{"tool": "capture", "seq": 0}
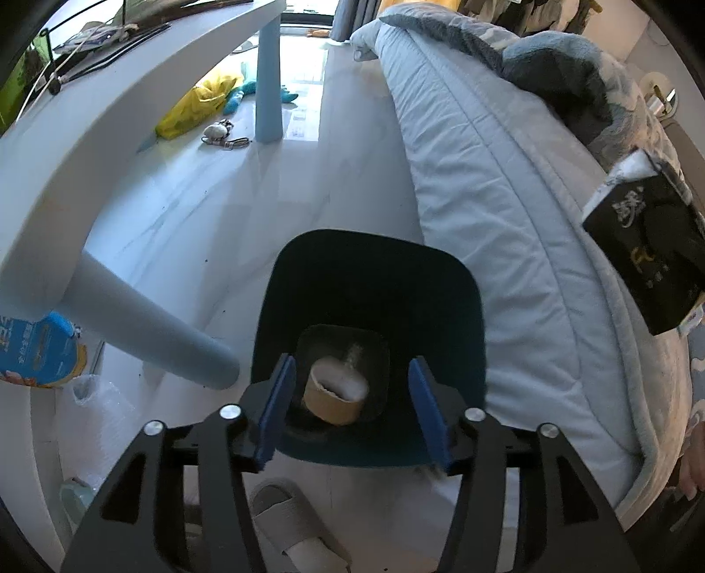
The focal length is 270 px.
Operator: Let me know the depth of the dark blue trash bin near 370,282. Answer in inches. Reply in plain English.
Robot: Depth: 13.9 inches.
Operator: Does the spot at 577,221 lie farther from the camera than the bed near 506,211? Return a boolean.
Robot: False
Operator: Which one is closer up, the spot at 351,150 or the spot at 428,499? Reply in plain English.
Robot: Pretty sure it's the spot at 428,499.
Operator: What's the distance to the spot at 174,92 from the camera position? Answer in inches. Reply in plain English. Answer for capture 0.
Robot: Around 5.1 inches.
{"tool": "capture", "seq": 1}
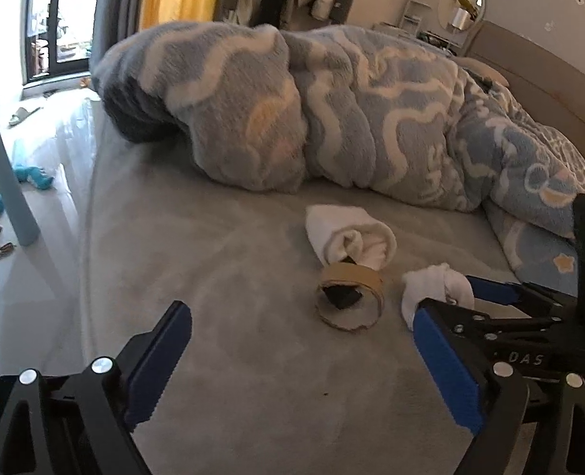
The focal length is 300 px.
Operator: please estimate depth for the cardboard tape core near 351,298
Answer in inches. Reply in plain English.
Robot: Roughly 8.0 inches.
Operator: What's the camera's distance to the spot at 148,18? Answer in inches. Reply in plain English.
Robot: Looks like 45.7 inches.
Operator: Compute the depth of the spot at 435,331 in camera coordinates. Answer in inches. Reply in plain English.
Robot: Roughly 3.7 inches from the viewpoint.
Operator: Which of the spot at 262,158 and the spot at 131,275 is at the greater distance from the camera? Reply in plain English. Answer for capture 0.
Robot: The farther one is the spot at 262,158.
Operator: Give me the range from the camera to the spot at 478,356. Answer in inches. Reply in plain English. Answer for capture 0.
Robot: 10.1 inches from the camera.
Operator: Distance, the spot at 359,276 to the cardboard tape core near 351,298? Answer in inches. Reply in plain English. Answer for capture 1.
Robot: Straight line: 1.2 inches.
